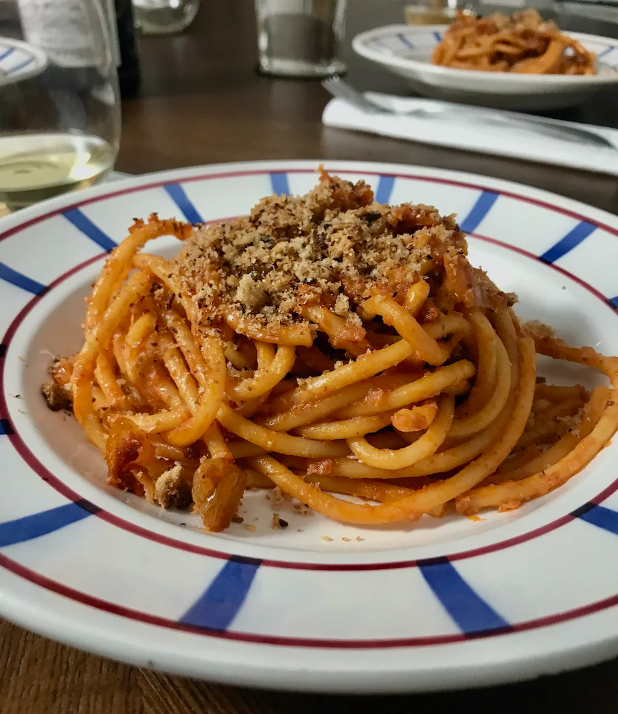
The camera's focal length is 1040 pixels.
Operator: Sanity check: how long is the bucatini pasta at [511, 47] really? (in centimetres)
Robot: Around 10 cm.
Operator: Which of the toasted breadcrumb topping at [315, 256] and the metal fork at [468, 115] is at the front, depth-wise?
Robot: The toasted breadcrumb topping.
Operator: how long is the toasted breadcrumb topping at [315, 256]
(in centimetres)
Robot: Around 11 cm.
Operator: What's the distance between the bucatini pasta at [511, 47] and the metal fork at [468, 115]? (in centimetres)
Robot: Around 11 cm.
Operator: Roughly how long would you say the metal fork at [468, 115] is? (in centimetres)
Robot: Around 18 cm.
